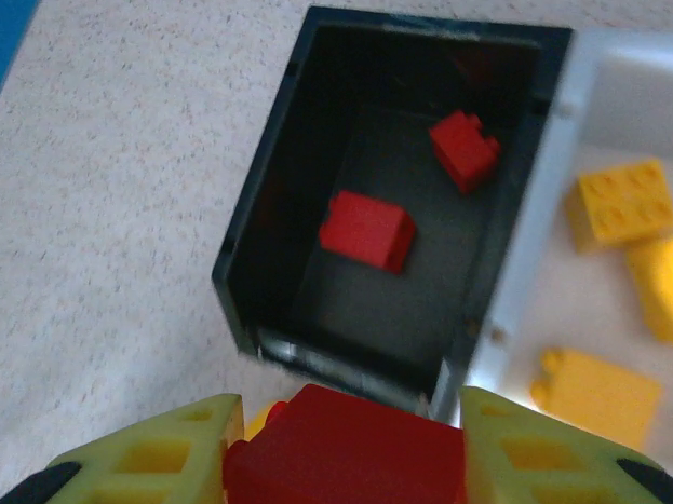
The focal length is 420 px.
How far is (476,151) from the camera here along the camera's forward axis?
0.213 metres

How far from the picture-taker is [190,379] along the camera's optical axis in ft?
0.921

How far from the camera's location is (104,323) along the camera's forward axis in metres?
0.312

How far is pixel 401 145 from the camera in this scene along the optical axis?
0.846ft

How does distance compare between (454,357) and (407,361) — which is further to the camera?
(407,361)

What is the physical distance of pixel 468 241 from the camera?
23.5 centimetres

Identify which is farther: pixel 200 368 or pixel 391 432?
pixel 200 368

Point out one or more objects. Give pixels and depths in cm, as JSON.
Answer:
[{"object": "white bin", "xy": [596, 298], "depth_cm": 21.1}, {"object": "black bin", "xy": [259, 201], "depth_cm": 20.0}, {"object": "red brick", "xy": [347, 444], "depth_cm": 7.0}]

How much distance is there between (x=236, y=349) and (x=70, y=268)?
0.538 feet

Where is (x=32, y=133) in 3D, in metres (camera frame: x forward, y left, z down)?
(0.374, 0.269, -0.105)

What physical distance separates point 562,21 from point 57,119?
39.3cm

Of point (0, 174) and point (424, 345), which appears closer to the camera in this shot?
point (424, 345)

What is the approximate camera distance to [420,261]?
0.793 ft

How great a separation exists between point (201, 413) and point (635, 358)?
0.210 meters

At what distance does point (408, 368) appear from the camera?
0.234m

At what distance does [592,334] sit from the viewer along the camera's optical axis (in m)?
0.208

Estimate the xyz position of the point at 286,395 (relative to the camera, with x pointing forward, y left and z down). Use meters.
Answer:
(0.258, 0.031, 0.088)

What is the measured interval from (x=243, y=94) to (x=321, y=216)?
0.118 m
